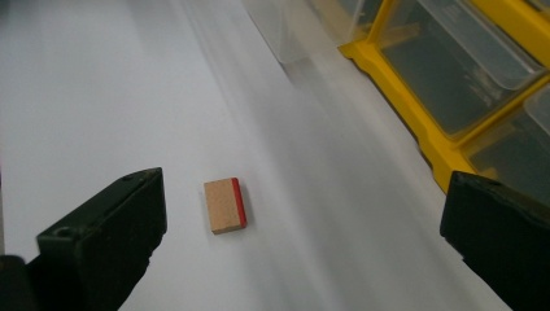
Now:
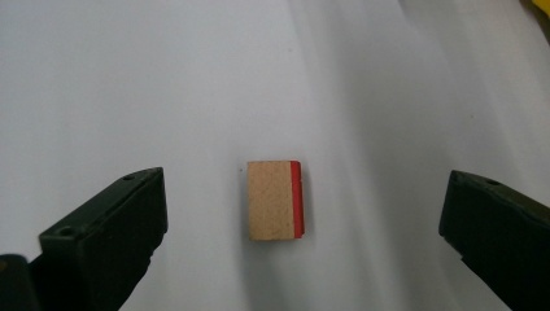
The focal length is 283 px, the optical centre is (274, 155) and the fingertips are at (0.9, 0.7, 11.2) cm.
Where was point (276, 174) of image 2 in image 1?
[223, 187]
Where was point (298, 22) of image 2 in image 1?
[227, 97]
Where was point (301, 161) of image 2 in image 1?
[238, 177]
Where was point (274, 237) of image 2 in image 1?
[227, 226]
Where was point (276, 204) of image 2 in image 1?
[226, 205]
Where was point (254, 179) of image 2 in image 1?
[210, 193]
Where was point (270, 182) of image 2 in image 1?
[220, 192]
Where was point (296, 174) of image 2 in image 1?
[236, 185]
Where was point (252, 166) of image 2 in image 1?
[207, 185]
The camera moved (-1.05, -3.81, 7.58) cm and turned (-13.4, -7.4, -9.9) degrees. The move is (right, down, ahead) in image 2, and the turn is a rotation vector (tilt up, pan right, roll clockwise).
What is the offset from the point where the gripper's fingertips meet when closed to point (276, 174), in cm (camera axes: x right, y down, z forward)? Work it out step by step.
In image 1: (223, 187)
Lens distortion: small
With the camera's turn undone = (223, 187) rotated by (13.4, 7.4, 9.9) degrees = (261, 115)
Parallax in y = 115 - 174 = -59 px
Pixels from centre = 115 - 155 = -40 px
Depth = (focal length * move down - pixels from centre * move ahead) / parallax = (283 * (-3.81) - (-40) * 7.58) / (-59) = (-1078.23 - (-303.2)) / (-59) = -775.03 / (-59) = 13.1 cm
Right of the camera = (x - centre x) * depth / focal length = (276 - 274) * 13.1 / 283 = 0.1 cm
Down from the camera = (y - centre y) * depth / focal length = (174 - 155) * 13.1 / 283 = 0.9 cm
Offset = (right, down, depth) - fingertips = (0.1, 0.9, 13.1) - (0.9, 0.7, 11.2) = (-0.8, 0.2, 1.9) cm
Between the fingers? no
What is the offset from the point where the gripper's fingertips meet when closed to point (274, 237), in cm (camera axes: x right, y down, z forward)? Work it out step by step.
In image 1: (227, 226)
Lens distortion: small
With the camera's turn undone = (227, 226) rotated by (13.4, 7.4, 9.9) degrees = (259, 152)
Parallax in y = 152 - 237 = -85 px
Pixels from centre = 152 - 155 = -3 px
Depth = (focal length * move down - pixels from centre * move ahead) / parallax = (283 * (-3.81) - (-3) * 7.58) / (-85) = (-1078.23 - (-22.74)) / (-85) = -1055.49 / (-85) = 12.4 cm
Right of the camera = (x - centre x) * depth / focal length = (274 - 274) * 12.4 / 283 = 0.0 cm
Down from the camera = (y - centre y) * depth / focal length = (237 - 155) * 12.4 / 283 = 3.6 cm
Offset = (right, down, depth) - fingertips = (0.0, 3.6, 12.4) - (0.9, 0.7, 11.2) = (-0.9, 2.9, 1.2) cm
Between the fingers? no
